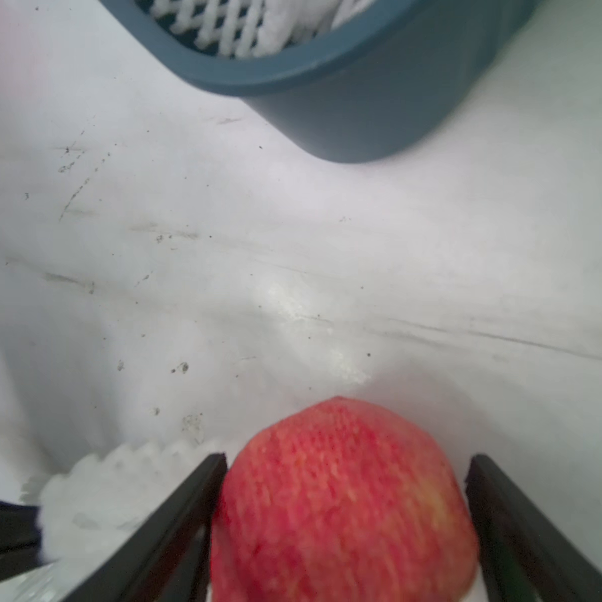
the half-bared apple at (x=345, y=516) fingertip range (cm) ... 2.6
